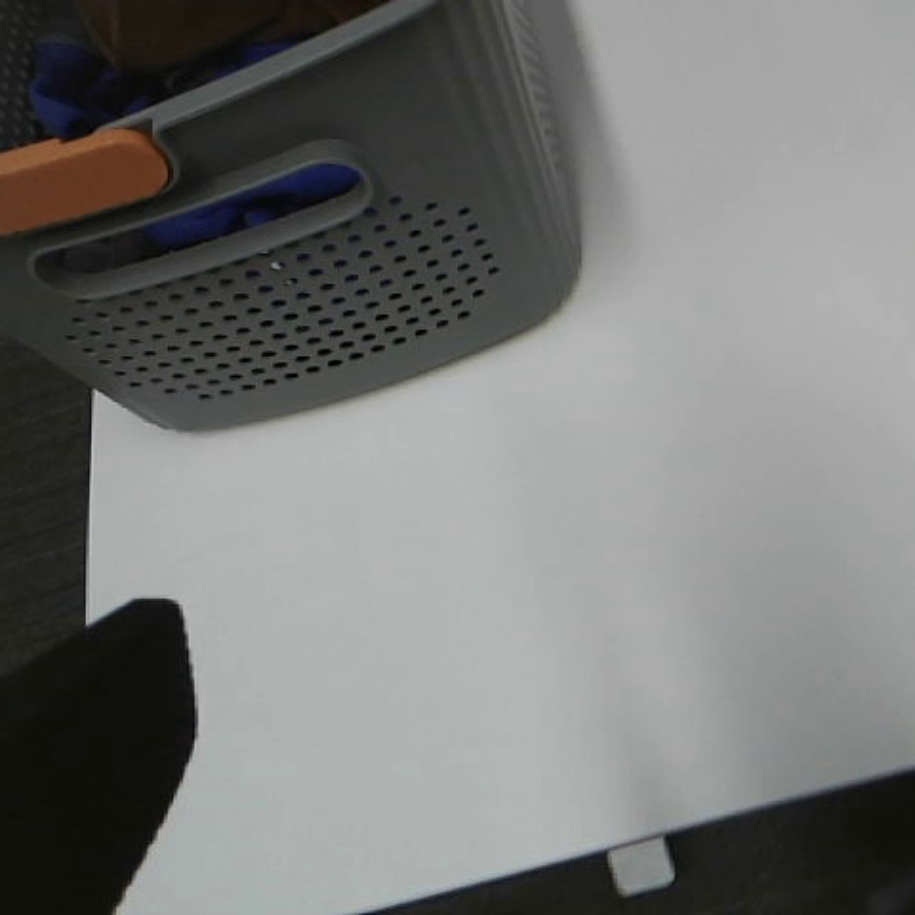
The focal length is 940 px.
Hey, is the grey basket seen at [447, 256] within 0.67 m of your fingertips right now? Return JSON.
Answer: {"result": true}
